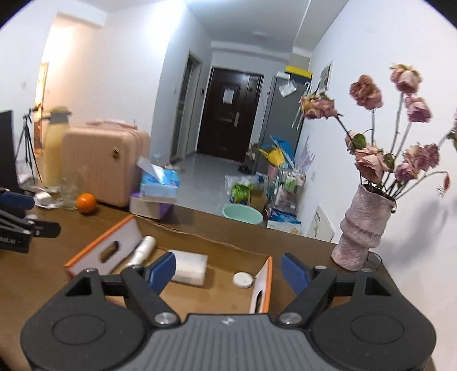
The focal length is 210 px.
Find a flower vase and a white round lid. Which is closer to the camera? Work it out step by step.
Flower vase: at (364, 223), depth: about 48.1 cm
White round lid: at (243, 280), depth: about 43.6 cm
Comparison: 43.6 < 48.1
Closer: white round lid
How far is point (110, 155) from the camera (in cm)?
53.4
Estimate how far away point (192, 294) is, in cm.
38.5
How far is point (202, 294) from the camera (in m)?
0.390
